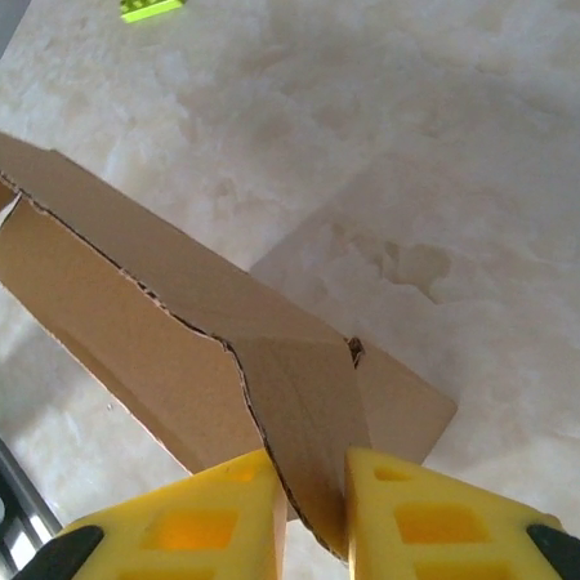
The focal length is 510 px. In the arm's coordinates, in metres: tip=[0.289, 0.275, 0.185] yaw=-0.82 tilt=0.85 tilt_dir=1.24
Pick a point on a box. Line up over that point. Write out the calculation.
Box: at (315, 386)
Spot straight below the gripper: (316, 472)
Error right in the picture ≈ 0.001 m
Error up in the picture ≈ 0.016 m
Picture right, in the arm's axes = (cos(yaw), sin(yaw)) = (cos(-0.82), sin(-0.82)) = (0.682, -0.731)
Picture up, in the arm's axes = (-sin(yaw), cos(yaw)) = (0.731, 0.682)
Move = error right × picture right + error up × picture up = 0.001 × (0.682, -0.731) + 0.016 × (0.731, 0.682) = (0.012, 0.010) m
Goal = tip + move = (0.289, 0.275) + (0.012, 0.010) = (0.301, 0.285) m
Distance to move = √(0.012² + 0.010²) = 0.016 m
Already lined up (within 0.02 m)? 0.016 < 0.02, so yes
